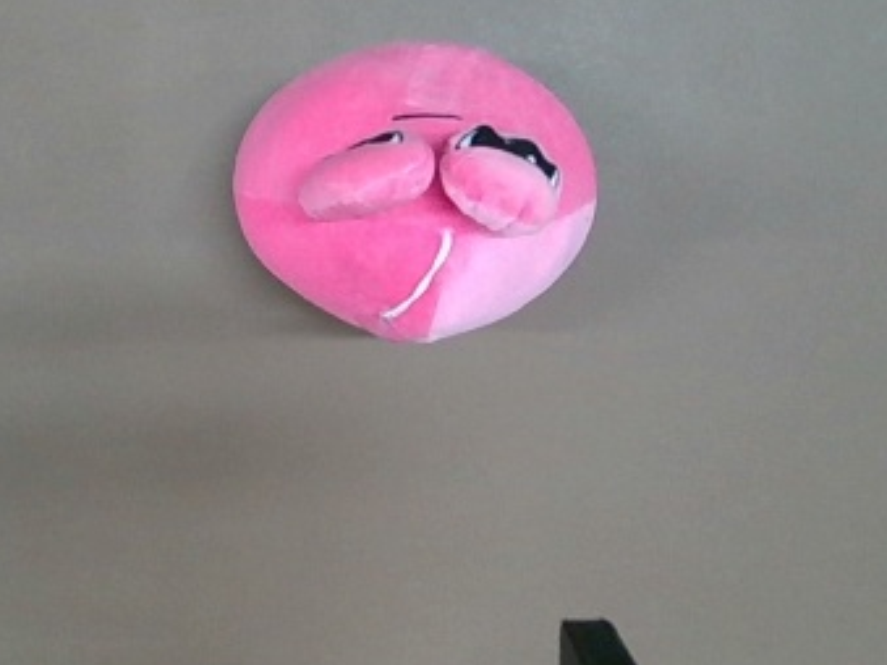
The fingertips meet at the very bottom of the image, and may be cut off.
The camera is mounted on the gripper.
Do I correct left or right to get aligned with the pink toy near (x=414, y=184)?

right

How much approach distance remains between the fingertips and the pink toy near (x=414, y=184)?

282 mm

